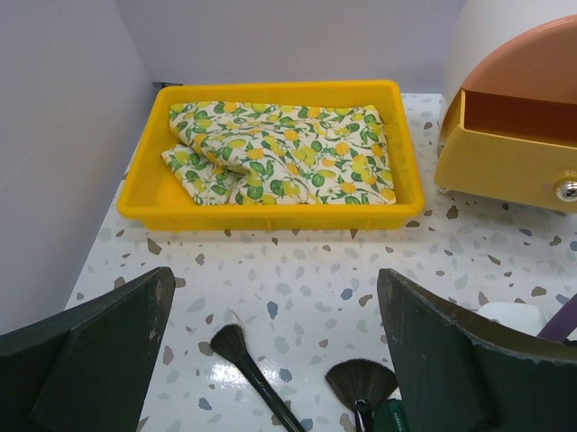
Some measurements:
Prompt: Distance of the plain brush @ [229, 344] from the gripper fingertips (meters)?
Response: 0.265 metres.

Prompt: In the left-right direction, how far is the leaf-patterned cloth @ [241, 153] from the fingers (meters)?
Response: Left: 0.058 metres.

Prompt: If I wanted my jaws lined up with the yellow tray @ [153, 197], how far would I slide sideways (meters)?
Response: Left: 0.188 metres.

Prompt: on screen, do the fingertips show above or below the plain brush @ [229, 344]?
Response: Above.

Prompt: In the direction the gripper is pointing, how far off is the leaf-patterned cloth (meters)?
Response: 0.285 metres.

